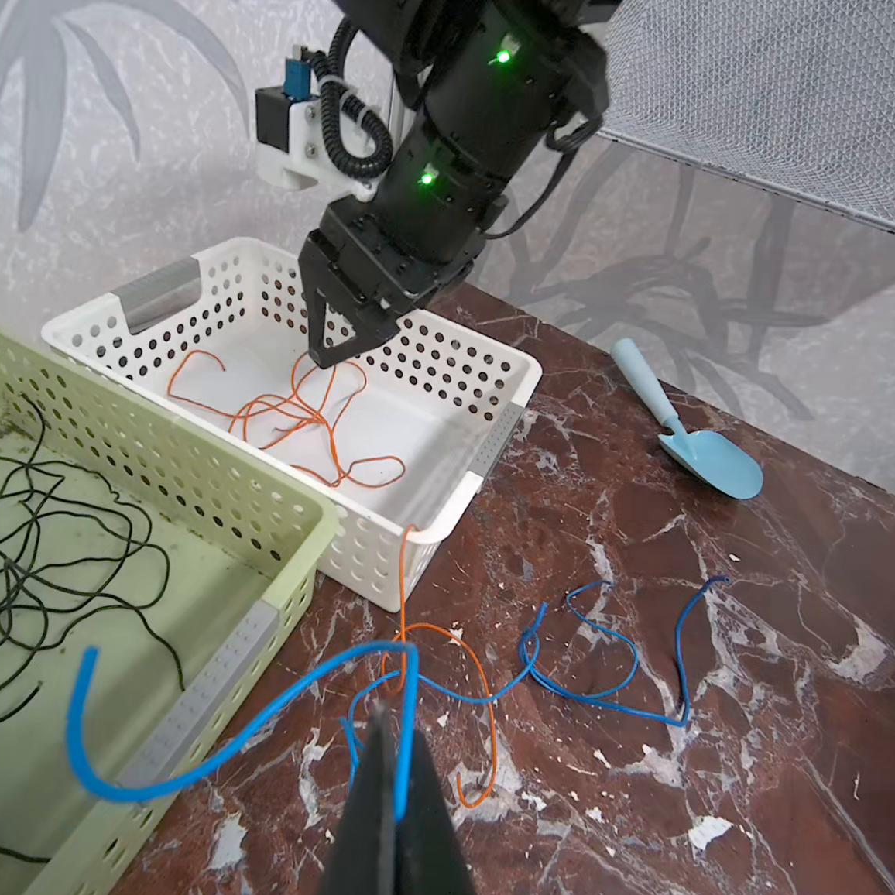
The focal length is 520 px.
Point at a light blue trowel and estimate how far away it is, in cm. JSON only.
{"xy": [712, 466], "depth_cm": 47.1}
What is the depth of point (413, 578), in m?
0.31
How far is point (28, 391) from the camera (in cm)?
35.4
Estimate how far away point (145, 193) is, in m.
0.48
